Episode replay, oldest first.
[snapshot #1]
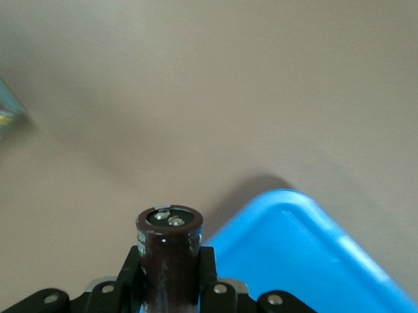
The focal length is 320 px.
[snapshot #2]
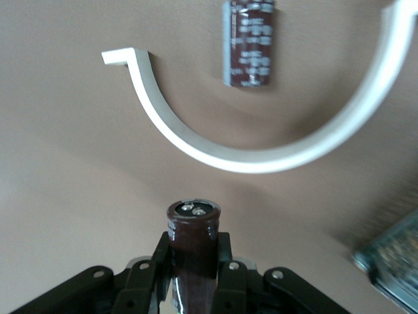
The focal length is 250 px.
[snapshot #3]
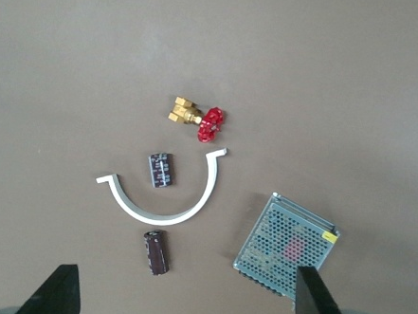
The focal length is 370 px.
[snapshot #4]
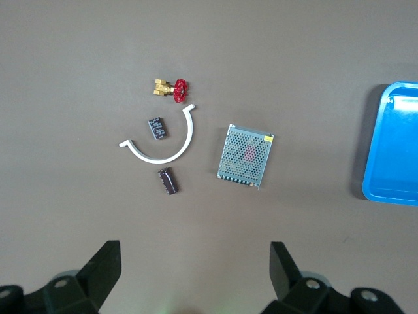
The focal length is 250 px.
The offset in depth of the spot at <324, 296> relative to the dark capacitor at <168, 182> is -0.503 m.
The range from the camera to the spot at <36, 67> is 0.593 m.
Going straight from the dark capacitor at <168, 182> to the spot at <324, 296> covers 0.523 m.
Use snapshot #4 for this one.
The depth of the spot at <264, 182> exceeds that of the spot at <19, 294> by 0.510 m.
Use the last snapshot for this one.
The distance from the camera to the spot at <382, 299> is 0.093 m.
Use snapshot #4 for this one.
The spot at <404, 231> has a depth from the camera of 0.609 m.
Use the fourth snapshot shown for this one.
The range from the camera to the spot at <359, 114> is 0.568 m.
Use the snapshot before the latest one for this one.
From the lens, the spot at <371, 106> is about 0.498 m away.
